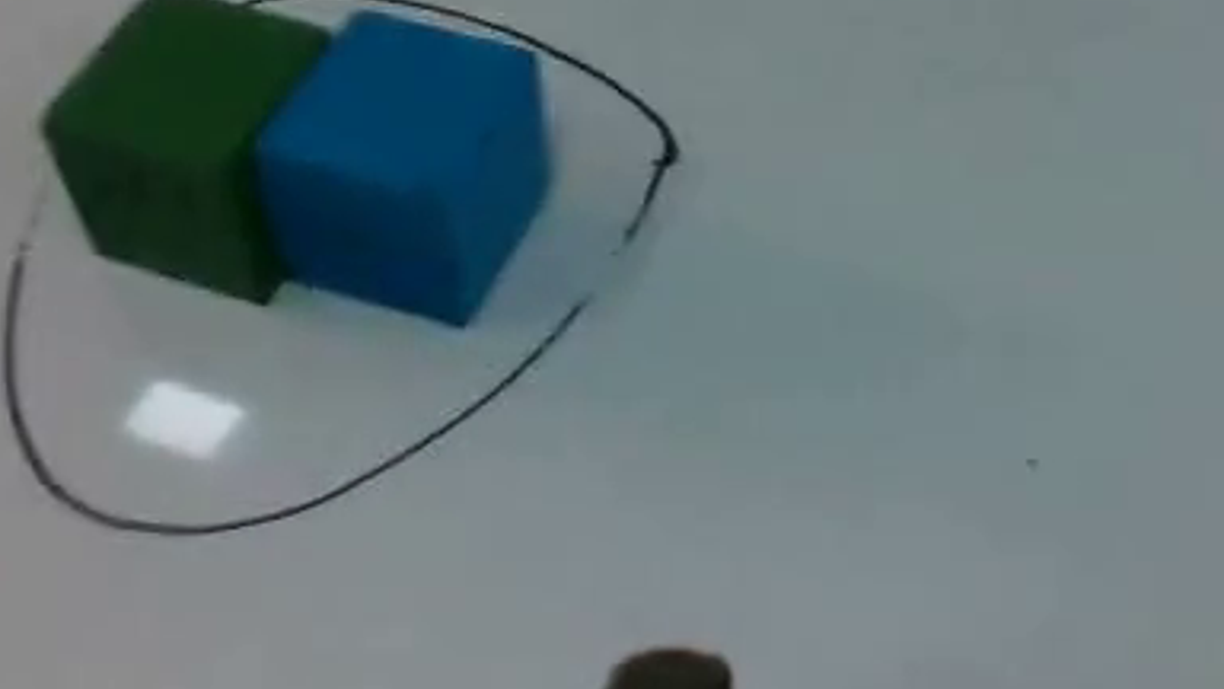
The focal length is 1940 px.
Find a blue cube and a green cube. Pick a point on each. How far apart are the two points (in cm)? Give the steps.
Blue cube: at (400, 157), depth ≈ 44.4 cm
Green cube: at (154, 132), depth ≈ 44.8 cm
Offset across the image ≈ 5.7 cm
Depth offset = 44.8 − 44.4 = 0.4 cm
Total distance = √(offset across the image² + depth offset²) = √(5.7² + 0.4²) = 5.7 cm
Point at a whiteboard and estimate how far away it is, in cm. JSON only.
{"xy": [1018, 393], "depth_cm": 46.6}
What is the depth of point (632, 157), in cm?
51.7
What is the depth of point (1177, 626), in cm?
42.5
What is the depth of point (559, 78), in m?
0.536
